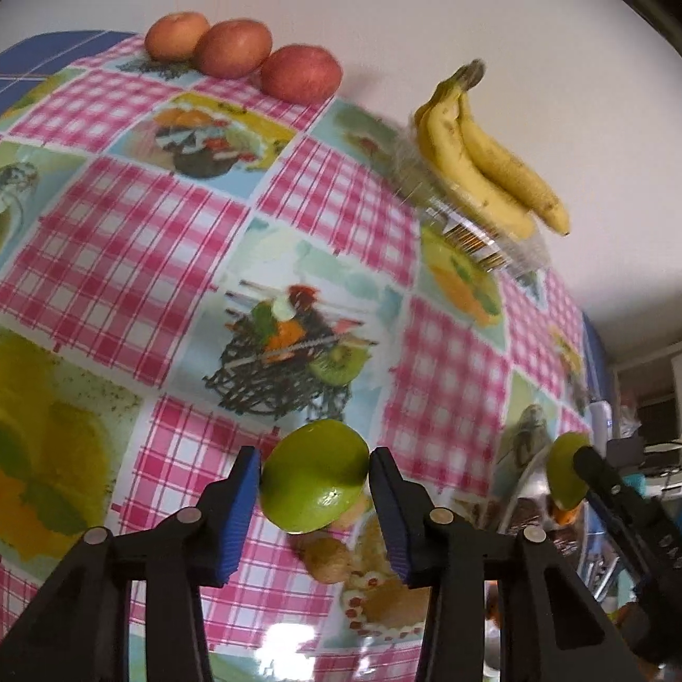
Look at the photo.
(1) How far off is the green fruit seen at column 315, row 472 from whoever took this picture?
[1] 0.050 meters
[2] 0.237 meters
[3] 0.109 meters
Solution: 3
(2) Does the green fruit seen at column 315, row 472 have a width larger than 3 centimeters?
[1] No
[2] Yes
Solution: 2
